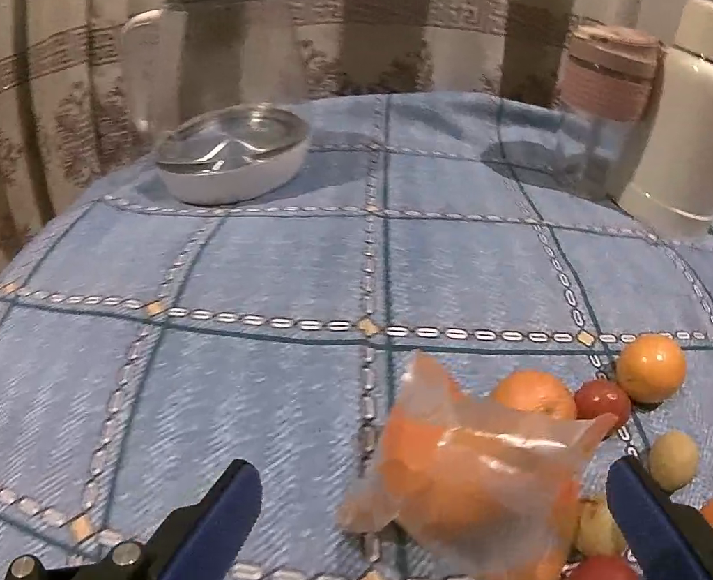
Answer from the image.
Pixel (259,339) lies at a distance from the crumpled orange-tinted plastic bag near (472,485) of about 6 inches.
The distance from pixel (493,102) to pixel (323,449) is 16 inches.
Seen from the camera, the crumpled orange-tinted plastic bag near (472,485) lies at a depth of 4 inches.
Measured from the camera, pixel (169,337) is 9 inches away.
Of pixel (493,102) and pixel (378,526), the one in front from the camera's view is pixel (378,526).
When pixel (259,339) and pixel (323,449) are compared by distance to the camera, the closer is pixel (323,449).
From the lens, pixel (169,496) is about 6 inches away.
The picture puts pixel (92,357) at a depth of 8 inches.
